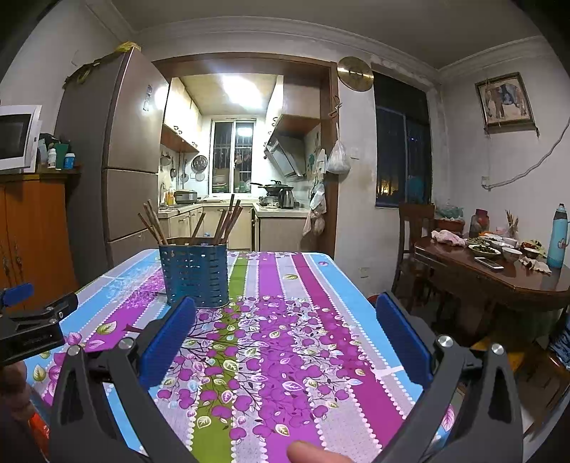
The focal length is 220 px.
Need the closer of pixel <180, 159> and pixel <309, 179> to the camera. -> pixel <309, 179>
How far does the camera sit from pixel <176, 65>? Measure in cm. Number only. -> 124
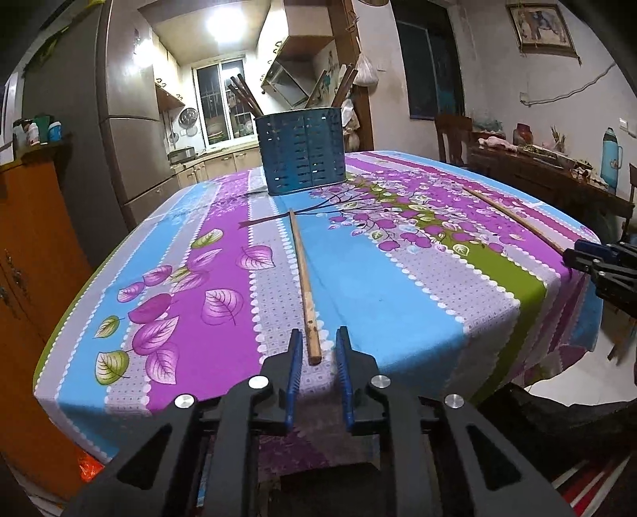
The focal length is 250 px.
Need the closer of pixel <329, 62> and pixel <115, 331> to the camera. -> pixel <115, 331>
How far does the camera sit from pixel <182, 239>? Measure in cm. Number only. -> 30
